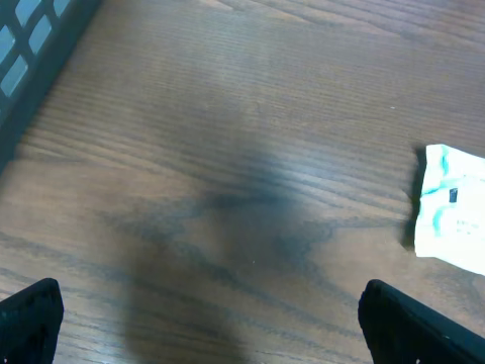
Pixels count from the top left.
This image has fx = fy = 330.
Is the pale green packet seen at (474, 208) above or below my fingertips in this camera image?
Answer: above
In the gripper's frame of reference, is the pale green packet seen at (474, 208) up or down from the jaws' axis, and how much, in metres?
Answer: down by 0.038 metres
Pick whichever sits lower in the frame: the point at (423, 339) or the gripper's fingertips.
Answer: the point at (423, 339)
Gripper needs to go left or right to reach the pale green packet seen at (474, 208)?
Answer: right
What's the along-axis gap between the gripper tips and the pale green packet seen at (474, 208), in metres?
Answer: roughly 0.115 metres
